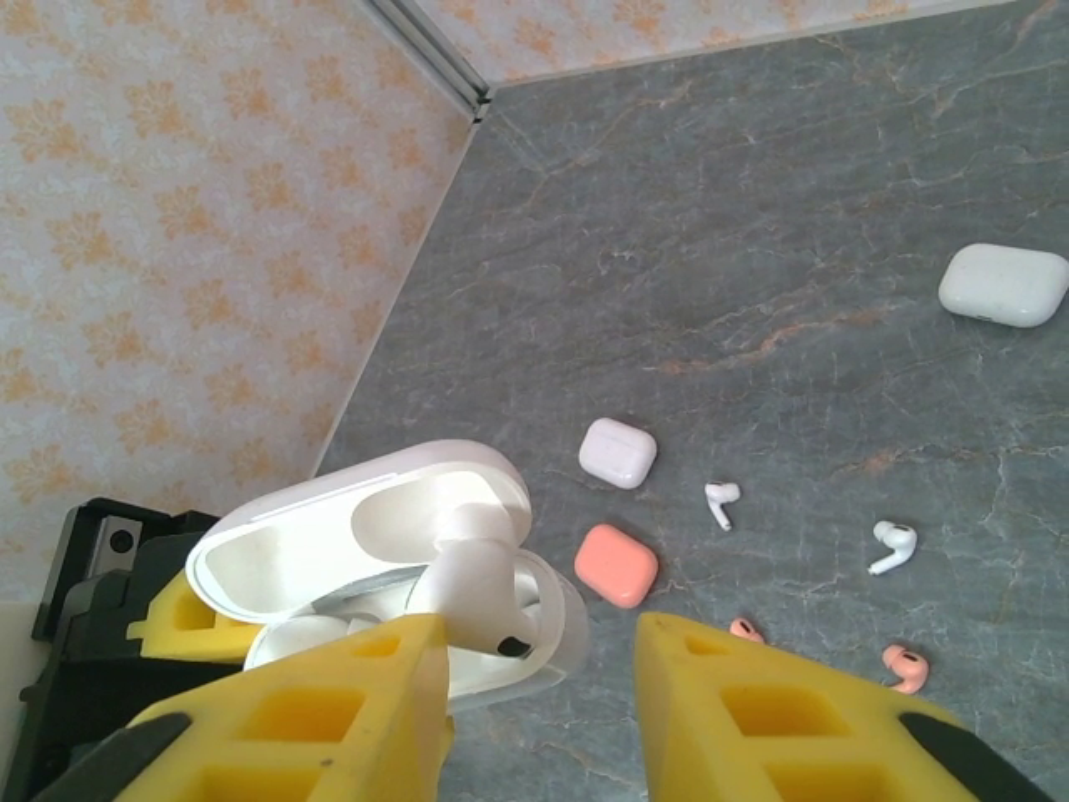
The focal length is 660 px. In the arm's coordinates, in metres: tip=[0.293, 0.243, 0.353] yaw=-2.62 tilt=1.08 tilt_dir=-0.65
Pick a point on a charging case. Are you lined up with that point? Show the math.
Charging case: pixel (346, 533)
Going straight down, the gripper lands at: (925, 713)
Gap right in the picture ≈ -0.028 m
Gap up in the picture ≈ 0.017 m
Picture right, in the arm's axes = (cos(yaw), sin(yaw)) = (cos(-2.62), sin(-2.62)) = (-0.867, -0.498)
Picture up, in the arm's axes = (-sin(yaw), cos(yaw)) = (0.498, -0.867)
Move = gap right · picture right + gap up · picture up = -0.028 · (-0.867, -0.498) + 0.017 · (0.498, -0.867) = (0.033, -0.001) m
Target = tip + move = (0.293, 0.243) + (0.033, -0.001) = (0.326, 0.242) m
Distance to move = √(0.033² + (-0.001)²) = 0.033 m
Lined up (within 0.02 m)? 0.033 ≥ 0.02, so no
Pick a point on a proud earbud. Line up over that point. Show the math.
Proud earbud: pixel (899, 538)
Going straight down, the gripper lands at: (925, 713)
Gap right in the picture ≈ 0.011 m (measured parallel to the ground, though from here the point appears left of the landing spot)
Gap up in the picture ≈ 0.087 m
Picture right, in the arm's axes = (cos(yaw), sin(yaw)) = (cos(-2.62), sin(-2.62)) = (-0.867, -0.498)
Picture up, in the arm's axes = (-sin(yaw), cos(yaw)) = (0.498, -0.867)
Move = gap right · picture right + gap up · picture up = 0.011 · (-0.867, -0.498) + 0.087 · (0.498, -0.867) = (0.034, -0.081) m
Target = tip + move = (0.293, 0.243) + (0.034, -0.081) = (0.327, 0.162) m
Distance to move = √(0.034² + (-0.081)²) = 0.088 m
Lined up before moving (within 0.02 m)? 0.088 ≥ 0.02, so no
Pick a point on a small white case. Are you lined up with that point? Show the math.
Small white case: pixel (993, 283)
Going straight down, the gripper lands at: (925, 713)
Gap right in the picture ≈ 0.094 m
Gap up in the picture ≈ 0.220 m
Picture right, in the arm's axes = (cos(yaw), sin(yaw)) = (cos(-2.62), sin(-2.62)) = (-0.867, -0.498)
Picture up, in the arm's axes = (-sin(yaw), cos(yaw)) = (0.498, -0.867)
Move = gap right · picture right + gap up · picture up = 0.094 · (-0.867, -0.498) + 0.220 · (0.498, -0.867) = (0.028, -0.238) m
Target = tip + move = (0.293, 0.243) + (0.028, -0.238) = (0.321, 0.005) m
Distance to move = √(0.028² + (-0.238)²) = 0.240 m
Lined up (within 0.02 m)? 0.240 ≥ 0.02, so no
